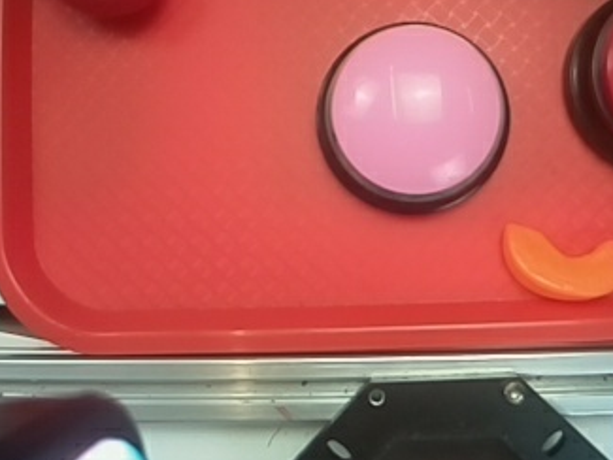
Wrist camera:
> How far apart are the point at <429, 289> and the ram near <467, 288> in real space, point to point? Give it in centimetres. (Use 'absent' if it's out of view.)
absent
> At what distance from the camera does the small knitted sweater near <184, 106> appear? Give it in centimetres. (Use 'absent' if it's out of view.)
absent
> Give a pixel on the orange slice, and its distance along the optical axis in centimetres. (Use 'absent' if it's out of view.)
<566, 266>, 27.1 centimetres
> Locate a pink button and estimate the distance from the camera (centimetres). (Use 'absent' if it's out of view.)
<414, 114>, 25.7 centimetres
